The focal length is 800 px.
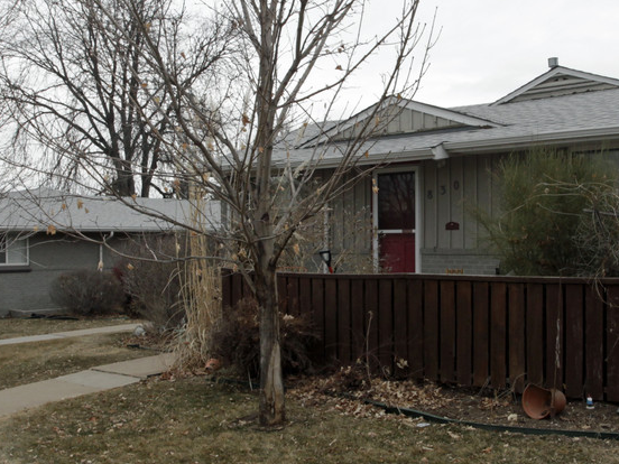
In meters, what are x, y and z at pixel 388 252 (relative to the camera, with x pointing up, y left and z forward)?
(-0.34, -1.33, 13.28)

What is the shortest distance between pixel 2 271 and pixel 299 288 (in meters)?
13.8

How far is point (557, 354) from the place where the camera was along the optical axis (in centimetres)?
653

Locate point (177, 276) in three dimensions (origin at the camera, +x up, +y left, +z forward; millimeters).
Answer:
(-655, 1932, 12160)

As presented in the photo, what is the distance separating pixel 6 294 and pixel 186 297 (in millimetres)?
11755

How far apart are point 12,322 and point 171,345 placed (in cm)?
945

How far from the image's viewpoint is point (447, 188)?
1239cm

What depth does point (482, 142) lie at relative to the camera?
37.4 ft

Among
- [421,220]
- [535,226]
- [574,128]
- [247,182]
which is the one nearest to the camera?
[247,182]

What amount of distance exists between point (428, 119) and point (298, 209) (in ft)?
25.0

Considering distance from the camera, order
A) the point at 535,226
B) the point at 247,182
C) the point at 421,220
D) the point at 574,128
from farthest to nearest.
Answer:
the point at 421,220 > the point at 574,128 > the point at 535,226 > the point at 247,182

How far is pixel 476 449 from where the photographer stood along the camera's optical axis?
5611 mm

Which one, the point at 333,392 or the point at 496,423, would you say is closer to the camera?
the point at 496,423

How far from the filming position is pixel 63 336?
14.4m

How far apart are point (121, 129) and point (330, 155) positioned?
56.5ft

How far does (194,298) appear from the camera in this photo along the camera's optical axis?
32.5 feet

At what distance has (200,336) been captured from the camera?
952cm

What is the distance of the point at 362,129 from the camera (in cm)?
615

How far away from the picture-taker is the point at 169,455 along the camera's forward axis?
598cm

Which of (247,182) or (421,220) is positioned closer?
(247,182)

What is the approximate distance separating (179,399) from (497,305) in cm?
316

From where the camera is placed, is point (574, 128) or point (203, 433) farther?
point (574, 128)

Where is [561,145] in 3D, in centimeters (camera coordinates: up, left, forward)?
(121, -350, 1081)
